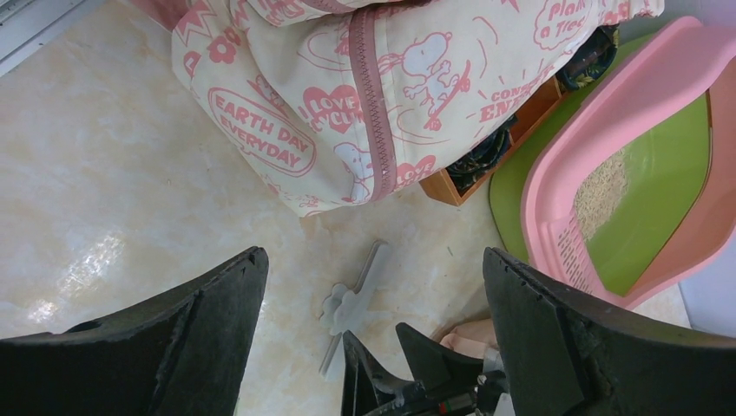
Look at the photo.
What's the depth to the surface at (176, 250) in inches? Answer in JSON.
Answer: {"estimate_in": 11.3}
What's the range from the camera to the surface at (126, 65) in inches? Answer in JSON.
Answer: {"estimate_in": 9.8}
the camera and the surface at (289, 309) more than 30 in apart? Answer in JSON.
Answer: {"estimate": false}
